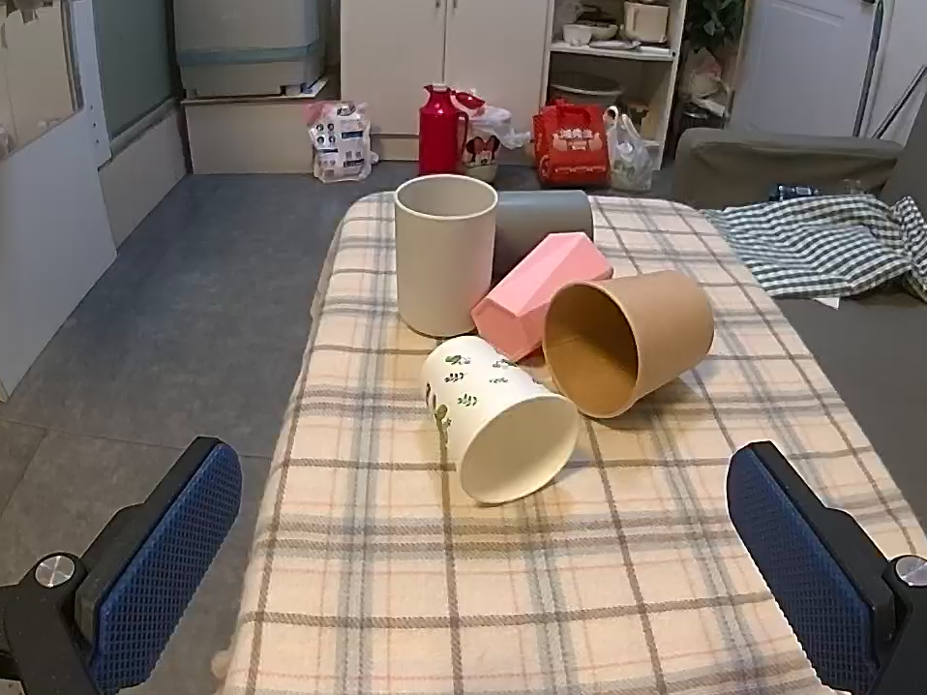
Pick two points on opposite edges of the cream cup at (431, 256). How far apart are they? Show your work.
True size ≈ 6.6 cm
Endpoints: (395, 256), (493, 256)
Size in pixels = 493 − 395 = 98 px
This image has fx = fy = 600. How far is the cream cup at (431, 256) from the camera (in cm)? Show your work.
Distance from the camera = focal length × true size / size in pixels = 600 × 6.6 / 98 = 40.4 cm
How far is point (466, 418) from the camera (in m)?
0.293
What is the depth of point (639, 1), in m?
1.984
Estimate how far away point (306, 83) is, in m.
1.839
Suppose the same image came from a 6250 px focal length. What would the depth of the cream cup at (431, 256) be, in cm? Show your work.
Distance from the camera = focal length × true size / size in pixels = 6250 × 6.6 / 98 = 420.9 cm
